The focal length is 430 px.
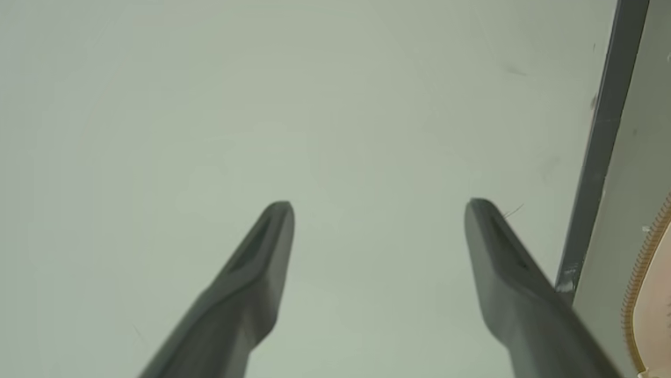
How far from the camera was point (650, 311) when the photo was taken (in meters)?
0.45

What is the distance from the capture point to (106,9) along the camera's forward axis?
0.48 metres

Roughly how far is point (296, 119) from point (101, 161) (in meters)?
0.25

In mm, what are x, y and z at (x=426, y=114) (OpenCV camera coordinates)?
(124, -102, 594)

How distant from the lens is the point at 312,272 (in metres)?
0.73

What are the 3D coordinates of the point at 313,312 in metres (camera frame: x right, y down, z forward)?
(-0.039, 0.219, 0.783)

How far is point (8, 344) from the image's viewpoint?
28.17 inches

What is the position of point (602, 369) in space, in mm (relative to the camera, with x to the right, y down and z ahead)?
(41, 28, 65)

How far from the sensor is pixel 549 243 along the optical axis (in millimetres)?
761

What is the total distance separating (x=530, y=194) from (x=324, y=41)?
1.351 feet

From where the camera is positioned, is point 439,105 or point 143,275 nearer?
point 439,105

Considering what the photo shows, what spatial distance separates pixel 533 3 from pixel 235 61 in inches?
14.45

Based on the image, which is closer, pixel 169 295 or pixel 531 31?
pixel 531 31

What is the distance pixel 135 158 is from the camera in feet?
1.89

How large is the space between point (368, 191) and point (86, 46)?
0.39m

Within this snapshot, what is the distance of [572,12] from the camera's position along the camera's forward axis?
54.0 centimetres

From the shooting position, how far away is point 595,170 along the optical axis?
2.213 ft

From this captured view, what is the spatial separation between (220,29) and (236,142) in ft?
0.47

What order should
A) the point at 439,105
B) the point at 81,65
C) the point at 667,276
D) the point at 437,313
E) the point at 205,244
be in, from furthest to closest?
the point at 437,313 > the point at 205,244 > the point at 439,105 > the point at 81,65 > the point at 667,276

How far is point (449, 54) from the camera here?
0.55 m

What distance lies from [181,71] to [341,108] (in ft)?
0.65

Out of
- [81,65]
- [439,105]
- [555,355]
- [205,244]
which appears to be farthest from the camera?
[205,244]

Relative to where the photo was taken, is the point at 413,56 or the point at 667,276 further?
the point at 413,56
